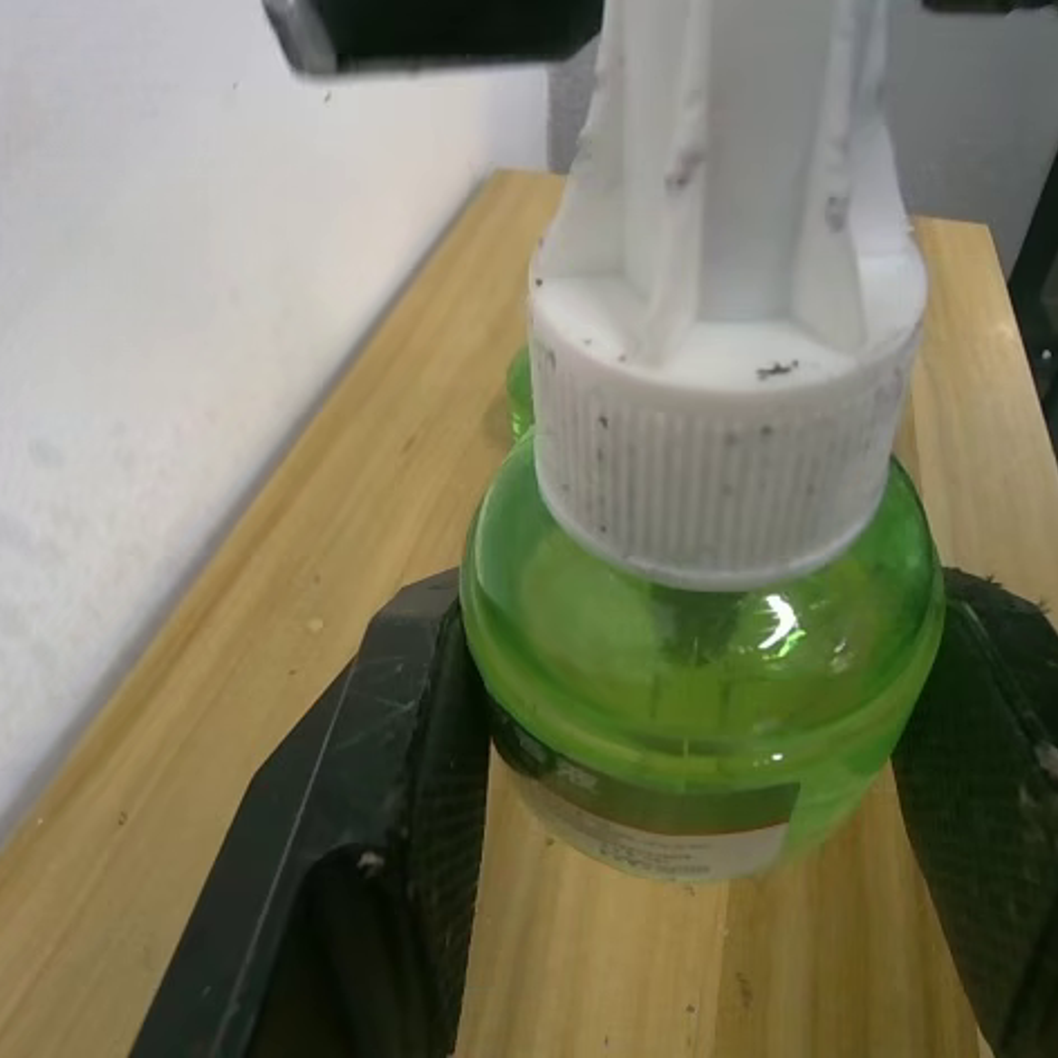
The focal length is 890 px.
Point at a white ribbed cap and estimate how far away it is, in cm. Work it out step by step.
Position in the image: (727, 285)
Edges: (532, 285), (924, 285)
Size in the image = 924 − 532 = 392 px
Physical size ≈ 2.5 cm
Distance from the camera = focal length × physical size ÷ size in the image = 890 × 2.5 ÷ 392 = 5.7 cm
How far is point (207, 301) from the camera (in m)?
0.282
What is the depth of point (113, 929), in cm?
21.4
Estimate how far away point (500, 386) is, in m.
0.379
